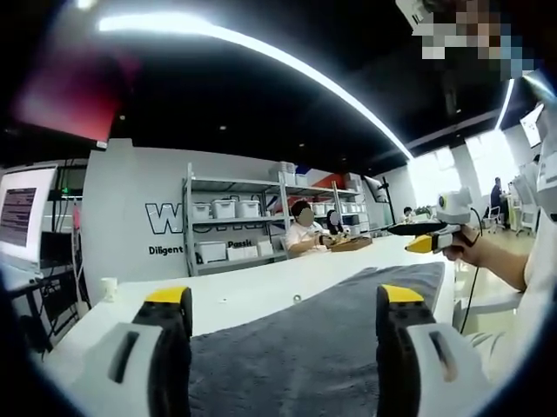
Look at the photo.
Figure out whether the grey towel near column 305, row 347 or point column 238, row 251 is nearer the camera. the grey towel near column 305, row 347
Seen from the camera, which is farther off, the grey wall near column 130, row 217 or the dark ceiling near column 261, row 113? the dark ceiling
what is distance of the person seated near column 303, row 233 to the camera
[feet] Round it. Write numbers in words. six feet
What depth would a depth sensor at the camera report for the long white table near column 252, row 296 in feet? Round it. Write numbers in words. two feet
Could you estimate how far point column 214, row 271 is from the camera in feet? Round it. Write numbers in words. nine feet
